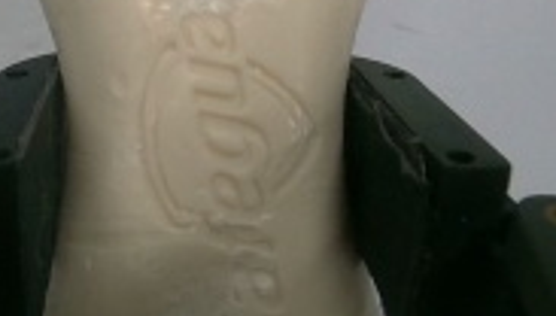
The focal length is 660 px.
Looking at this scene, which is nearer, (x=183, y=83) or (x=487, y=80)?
(x=183, y=83)

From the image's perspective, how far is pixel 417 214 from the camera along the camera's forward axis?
8.0cm

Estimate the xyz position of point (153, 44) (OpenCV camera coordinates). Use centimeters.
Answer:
(-1.6, -1.4, 8.1)

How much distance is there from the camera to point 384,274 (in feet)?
0.29

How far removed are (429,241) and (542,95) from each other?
111mm

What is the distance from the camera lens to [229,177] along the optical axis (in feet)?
0.28

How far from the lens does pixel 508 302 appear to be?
7.8cm

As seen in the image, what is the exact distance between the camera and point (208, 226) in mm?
84

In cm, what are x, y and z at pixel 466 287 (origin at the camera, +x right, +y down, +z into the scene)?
(2.1, 1.5, 8.3)

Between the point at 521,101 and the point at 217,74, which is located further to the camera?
the point at 521,101

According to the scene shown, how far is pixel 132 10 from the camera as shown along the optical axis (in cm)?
8.0

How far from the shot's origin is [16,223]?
71mm

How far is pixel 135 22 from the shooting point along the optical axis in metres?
0.08

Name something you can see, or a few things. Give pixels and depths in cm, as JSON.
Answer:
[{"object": "cream soap bar", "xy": [211, 138], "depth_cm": 8.4}]

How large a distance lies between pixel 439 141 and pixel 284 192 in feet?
0.06

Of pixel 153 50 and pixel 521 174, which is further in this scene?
pixel 521 174

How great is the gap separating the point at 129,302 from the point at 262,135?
0.03m

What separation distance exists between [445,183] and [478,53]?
0.10 meters
